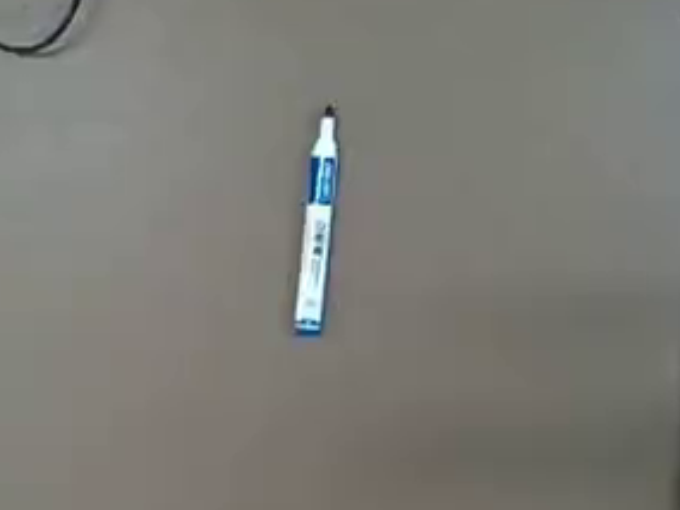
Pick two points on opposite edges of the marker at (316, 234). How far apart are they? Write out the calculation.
Physical span ≈ 13.8 cm
Edges: (307, 334), (328, 106)
Span in pixels = √((328 - 307)² + (334 - 106)²) = 229 px
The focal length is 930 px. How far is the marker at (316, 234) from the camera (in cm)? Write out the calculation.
Depth = focal length × physical span / span in pixels = 930 × 13.8 / 229 = 56.0 cm
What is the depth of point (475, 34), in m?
0.545
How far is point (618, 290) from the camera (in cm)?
56.7
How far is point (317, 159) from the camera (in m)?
0.554
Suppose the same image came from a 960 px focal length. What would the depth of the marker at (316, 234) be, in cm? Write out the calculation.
Depth = focal length × physical span / span in pixels = 960 × 13.8 / 229 = 57.9 cm
